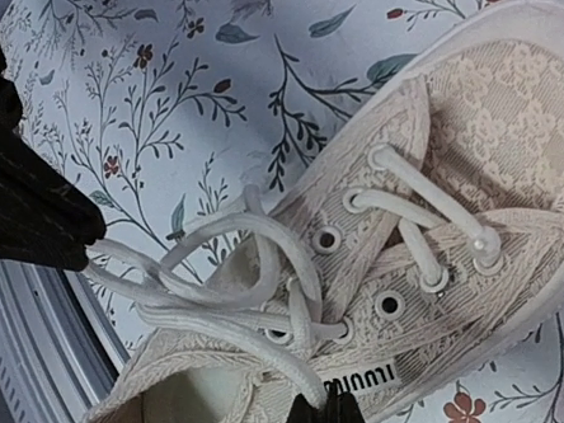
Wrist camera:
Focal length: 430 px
1. I'm trying to tell which is farther from the camera, pixel 200,365 or pixel 3,181.
pixel 200,365
2. I'm trying to tell which is farther from the camera, pixel 466,367 or pixel 174,419.
pixel 174,419
3. Report the depth value at pixel 543,187. (in inches) Just the number.
4.6
